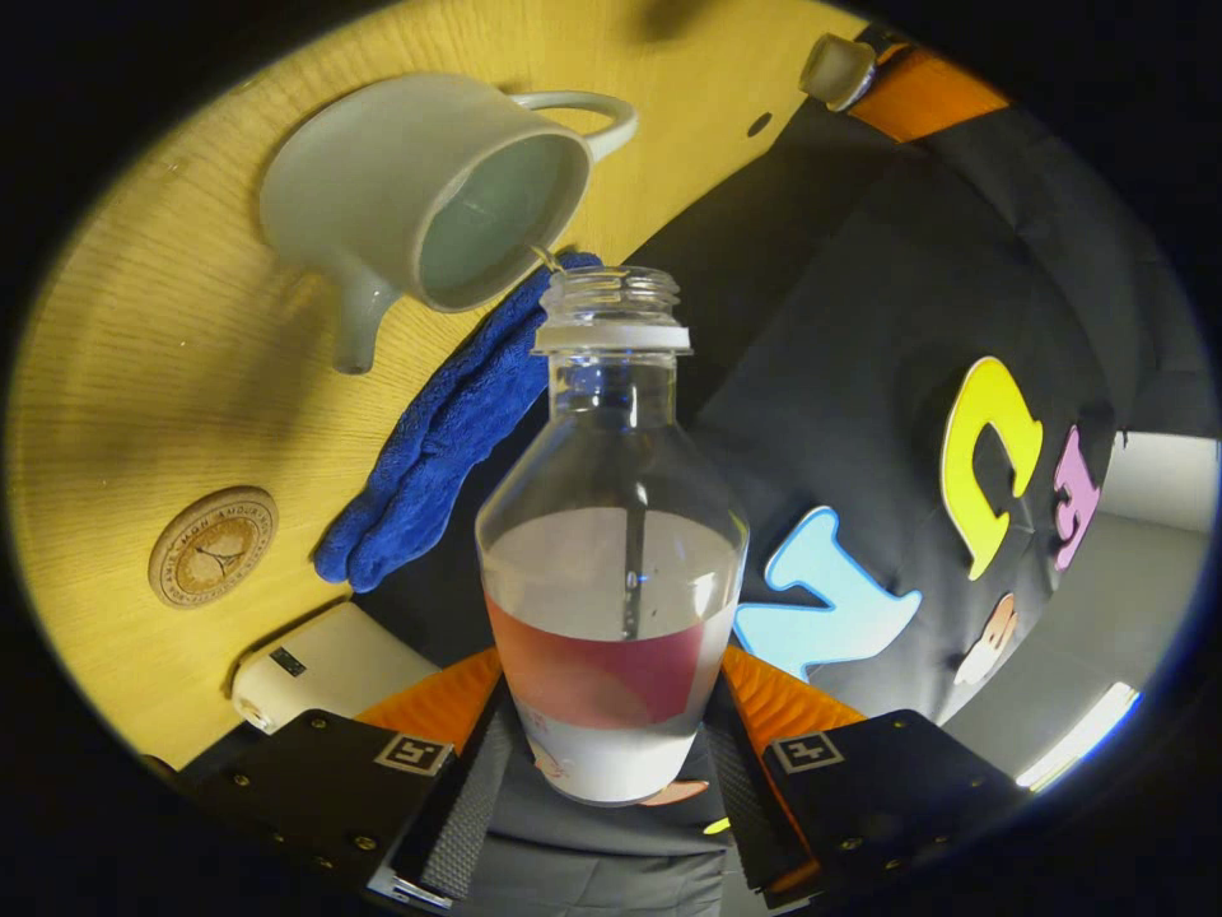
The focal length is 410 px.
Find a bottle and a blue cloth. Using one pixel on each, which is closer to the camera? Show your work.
Bottle: pixel (609, 520), depth ≈ 7.8 cm
Blue cloth: pixel (449, 405), depth ≈ 27.0 cm
Depths: 7.8 < 27.0
Answer: bottle
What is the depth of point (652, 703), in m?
0.09
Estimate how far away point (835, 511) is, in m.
0.41
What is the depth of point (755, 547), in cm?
41.3
